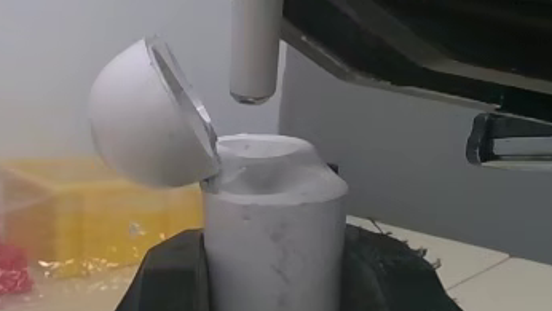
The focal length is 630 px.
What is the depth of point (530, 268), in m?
0.62
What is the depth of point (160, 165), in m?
0.08
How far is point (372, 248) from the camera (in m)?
0.08
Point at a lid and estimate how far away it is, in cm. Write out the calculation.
Position in the image: (152, 131)
Edge pixels: (110, 62), (184, 185)
Span in pixels = √((184 − 110)² + (185 − 62)²) = 144 px
Real span ≈ 1.8 cm
Depth = focal length × real span ÷ span in pixels = 630 × 1.8 ÷ 144 = 7.9 cm
